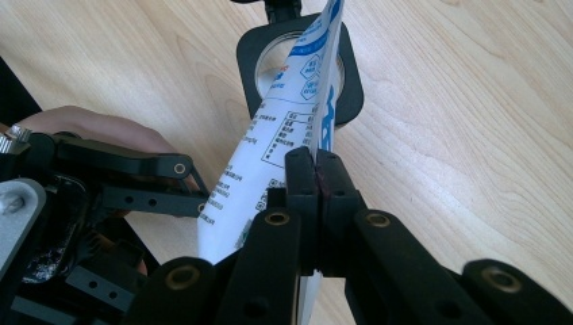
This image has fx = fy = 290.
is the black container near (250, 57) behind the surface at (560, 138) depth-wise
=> no
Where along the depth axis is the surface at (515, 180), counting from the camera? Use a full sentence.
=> The surface at (515, 180) is at a depth of 10.4in.
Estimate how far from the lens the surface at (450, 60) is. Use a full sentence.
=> The depth at the surface at (450, 60) is 10.5in.
